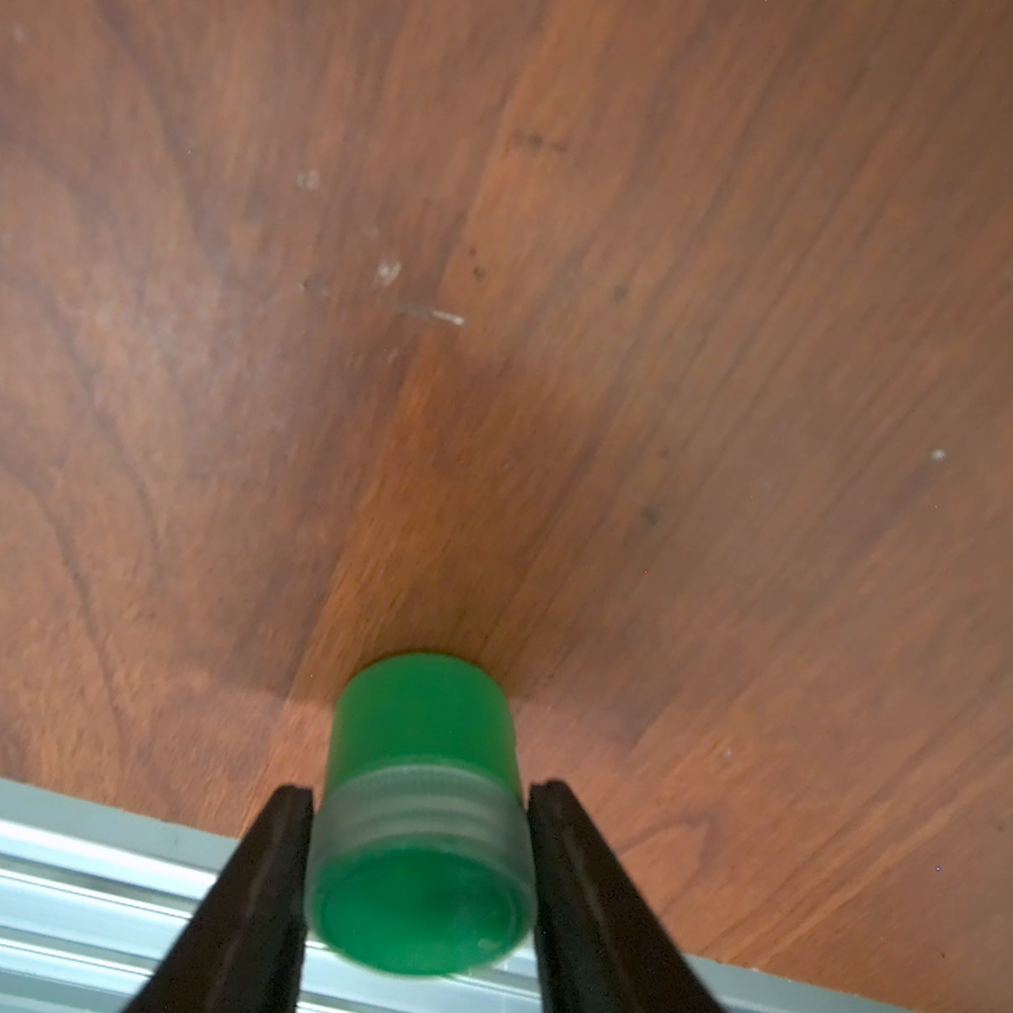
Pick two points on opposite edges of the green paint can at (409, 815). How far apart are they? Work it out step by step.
Actual size ≈ 3.1 cm
Edges: (317, 815), (524, 815)
Apparent size = 524 - 317 = 207 px
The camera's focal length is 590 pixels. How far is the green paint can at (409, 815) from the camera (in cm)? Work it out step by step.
Distance = focal length · actual size / apparent size = 590 · 3.1 / 207 = 8.8 cm
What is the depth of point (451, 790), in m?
0.084
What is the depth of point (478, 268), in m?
0.076
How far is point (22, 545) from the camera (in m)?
0.094
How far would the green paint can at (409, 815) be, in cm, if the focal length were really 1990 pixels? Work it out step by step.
Distance = focal length · actual size / apparent size = 1990 · 3.1 / 207 = 29.8 cm
